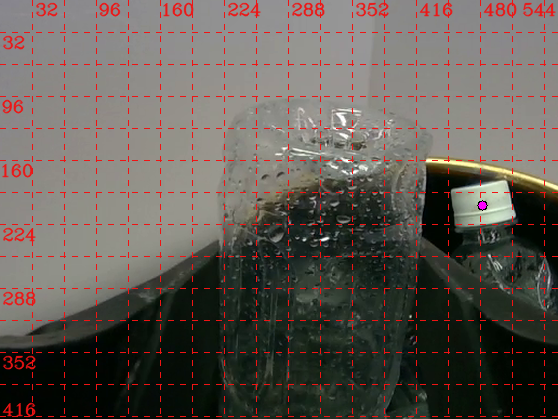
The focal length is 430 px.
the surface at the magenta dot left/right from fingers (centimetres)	right: 8.1
